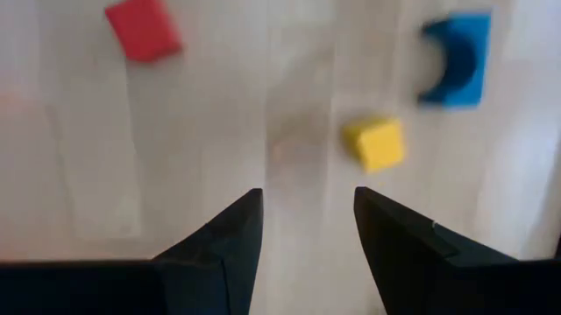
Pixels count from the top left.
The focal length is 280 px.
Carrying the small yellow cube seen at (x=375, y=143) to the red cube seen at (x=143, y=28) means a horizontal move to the left in the frame.
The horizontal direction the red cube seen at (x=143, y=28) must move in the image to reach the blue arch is right.
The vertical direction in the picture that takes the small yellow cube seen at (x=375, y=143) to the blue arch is up.
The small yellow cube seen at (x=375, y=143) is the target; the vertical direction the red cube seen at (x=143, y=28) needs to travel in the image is down.
